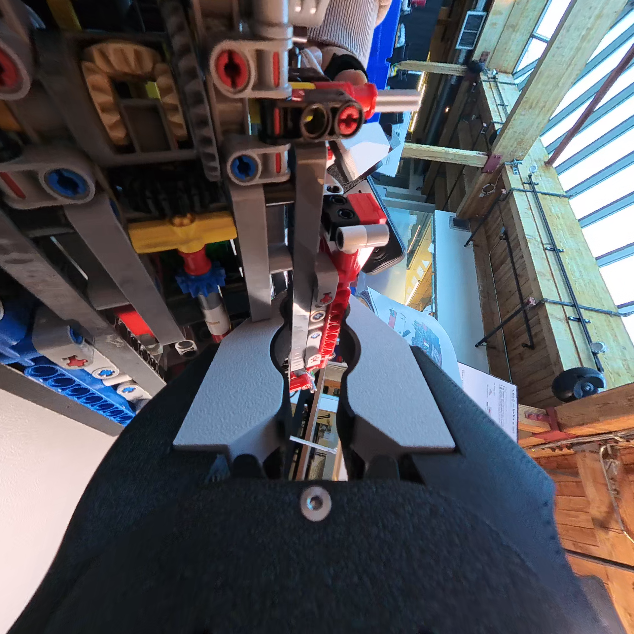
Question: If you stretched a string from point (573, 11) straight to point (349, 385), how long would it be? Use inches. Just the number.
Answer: 244.5

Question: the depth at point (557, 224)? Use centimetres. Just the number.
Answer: 407.9

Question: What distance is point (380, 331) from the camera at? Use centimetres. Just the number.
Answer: 10.2

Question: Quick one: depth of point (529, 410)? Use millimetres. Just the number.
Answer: 2555

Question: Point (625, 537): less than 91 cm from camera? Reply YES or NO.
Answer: NO

